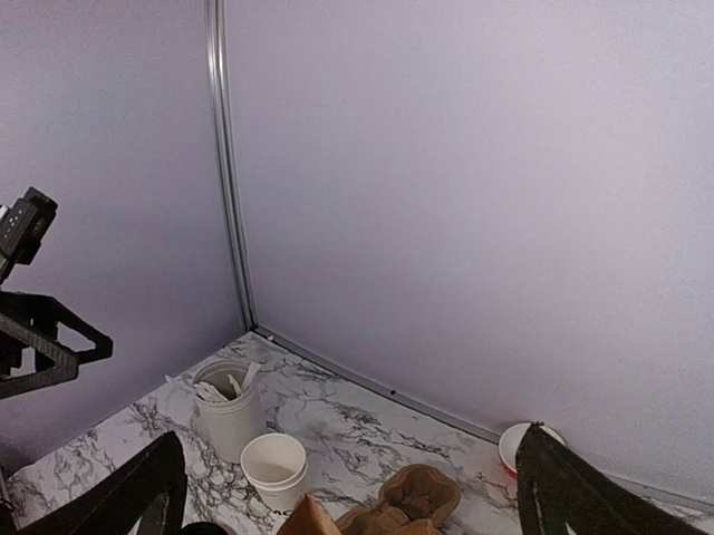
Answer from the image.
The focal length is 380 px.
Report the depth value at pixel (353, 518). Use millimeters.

452 mm

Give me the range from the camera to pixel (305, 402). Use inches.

28.6 in

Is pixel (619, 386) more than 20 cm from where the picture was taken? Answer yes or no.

Yes

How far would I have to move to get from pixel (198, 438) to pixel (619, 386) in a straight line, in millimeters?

724 mm

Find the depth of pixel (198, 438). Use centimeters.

63.1 cm

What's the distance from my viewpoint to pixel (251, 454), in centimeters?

47.9 cm

